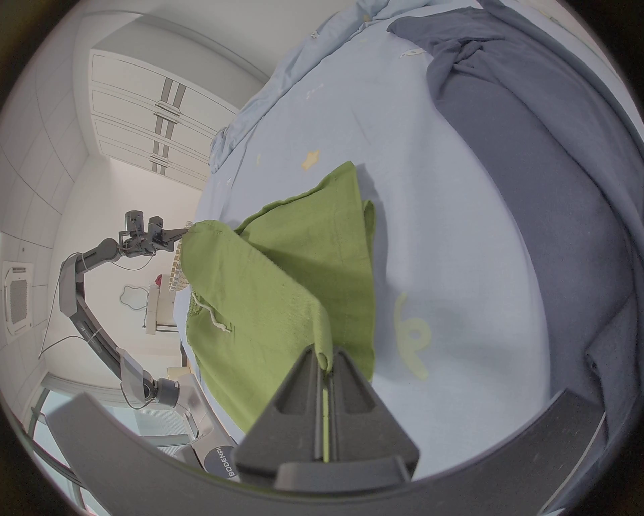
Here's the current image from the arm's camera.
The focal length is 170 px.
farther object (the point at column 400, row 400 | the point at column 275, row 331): the point at column 275, row 331
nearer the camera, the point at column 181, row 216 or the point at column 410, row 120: the point at column 410, row 120
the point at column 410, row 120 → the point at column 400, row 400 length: 9 in
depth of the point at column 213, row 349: 10 in
